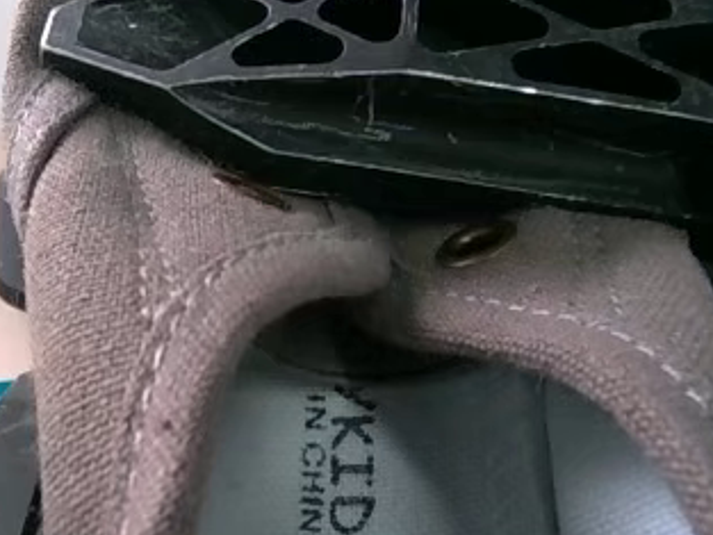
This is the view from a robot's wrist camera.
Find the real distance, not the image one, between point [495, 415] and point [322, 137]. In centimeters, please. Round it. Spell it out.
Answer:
Three centimetres
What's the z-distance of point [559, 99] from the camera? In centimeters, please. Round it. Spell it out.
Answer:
Eight centimetres
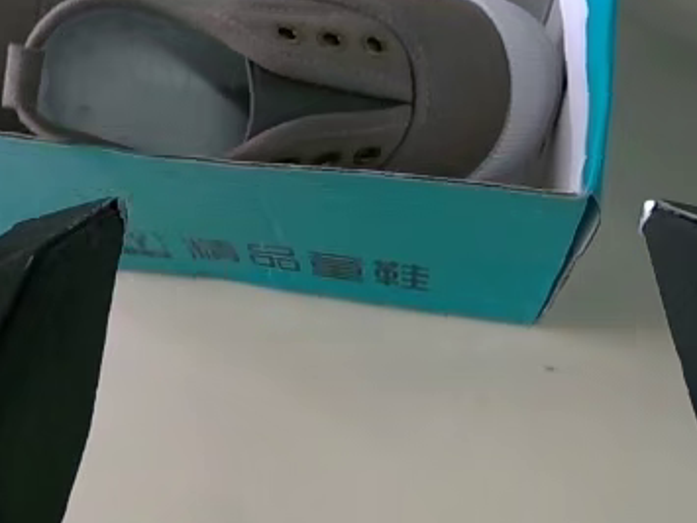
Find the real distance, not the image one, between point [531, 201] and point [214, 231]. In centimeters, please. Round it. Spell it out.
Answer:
Nine centimetres
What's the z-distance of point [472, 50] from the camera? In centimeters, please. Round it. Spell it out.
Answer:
Twenty centimetres
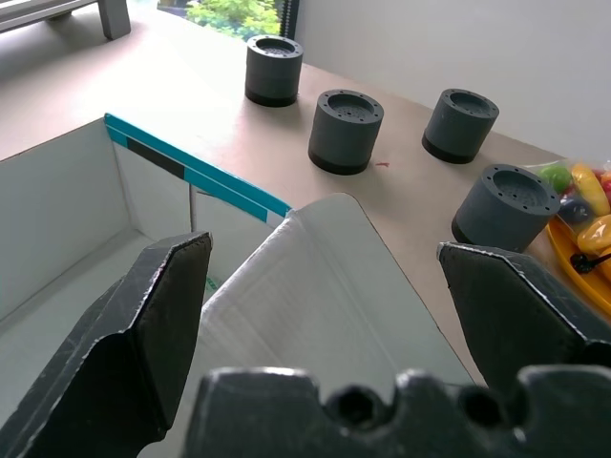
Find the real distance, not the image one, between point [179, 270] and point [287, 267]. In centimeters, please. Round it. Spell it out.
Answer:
Ten centimetres
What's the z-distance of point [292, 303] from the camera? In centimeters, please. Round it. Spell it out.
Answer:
Seventeen centimetres
